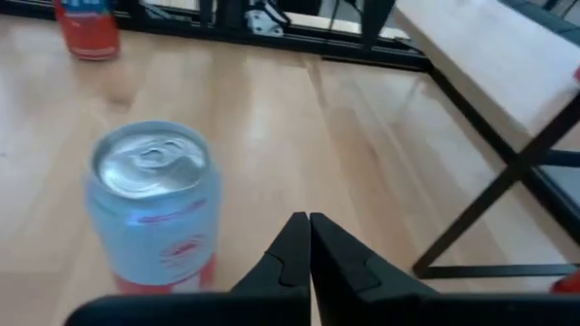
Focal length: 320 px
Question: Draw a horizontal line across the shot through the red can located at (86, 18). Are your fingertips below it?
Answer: Yes

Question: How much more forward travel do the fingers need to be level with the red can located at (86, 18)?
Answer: 12.5 inches

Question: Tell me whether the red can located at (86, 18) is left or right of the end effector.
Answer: Left

